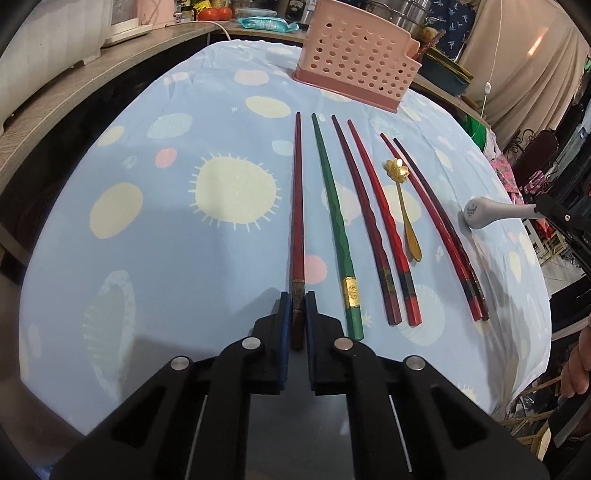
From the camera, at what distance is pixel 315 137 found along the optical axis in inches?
8.59

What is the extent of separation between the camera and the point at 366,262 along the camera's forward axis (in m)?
0.155

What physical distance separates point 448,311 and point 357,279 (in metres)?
0.087

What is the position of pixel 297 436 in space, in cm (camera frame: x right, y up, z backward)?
(0.1, -10.1, -8.8)

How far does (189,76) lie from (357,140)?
0.251 meters

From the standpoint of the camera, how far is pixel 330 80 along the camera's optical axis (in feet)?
0.934

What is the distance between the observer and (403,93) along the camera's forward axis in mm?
304

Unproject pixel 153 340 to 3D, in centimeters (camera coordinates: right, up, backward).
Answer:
(-7.5, -5.3, -9.7)

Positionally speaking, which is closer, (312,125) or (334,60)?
(312,125)

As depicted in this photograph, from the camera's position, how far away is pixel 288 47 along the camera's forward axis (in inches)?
16.55

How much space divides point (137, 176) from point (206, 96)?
142 mm

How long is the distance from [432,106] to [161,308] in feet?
2.255

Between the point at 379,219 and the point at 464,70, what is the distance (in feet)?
3.046

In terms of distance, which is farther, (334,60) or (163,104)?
(334,60)

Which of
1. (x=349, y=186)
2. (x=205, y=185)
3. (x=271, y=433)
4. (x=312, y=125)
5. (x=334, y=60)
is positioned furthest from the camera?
(x=334, y=60)

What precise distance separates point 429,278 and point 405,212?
0.065 m

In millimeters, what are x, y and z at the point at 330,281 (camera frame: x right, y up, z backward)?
(21, -25, -141)

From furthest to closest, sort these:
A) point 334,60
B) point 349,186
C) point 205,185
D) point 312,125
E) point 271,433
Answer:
point 334,60
point 312,125
point 349,186
point 205,185
point 271,433

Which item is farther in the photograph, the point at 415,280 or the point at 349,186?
the point at 349,186

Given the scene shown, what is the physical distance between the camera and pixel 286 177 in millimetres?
178

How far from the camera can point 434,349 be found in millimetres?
131

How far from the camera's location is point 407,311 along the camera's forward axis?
14.2 cm

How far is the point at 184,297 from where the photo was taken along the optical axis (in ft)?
0.375
